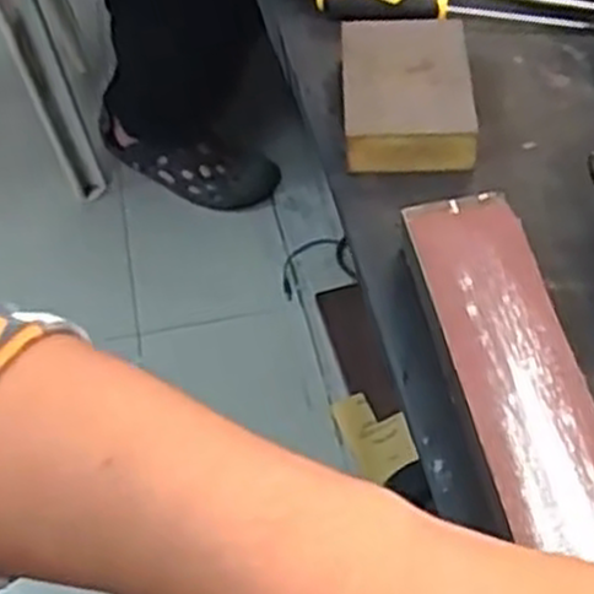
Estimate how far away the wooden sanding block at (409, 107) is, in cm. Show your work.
Opposite edges: (408, 20), (408, 173)
Actual size: about 8.5 cm
Size in pixels = 173 - 20 = 153 px
Focal length: about 970 px
Depth = focal length * actual size / size in pixels = 970 * 8.5 / 153 = 53.9 cm
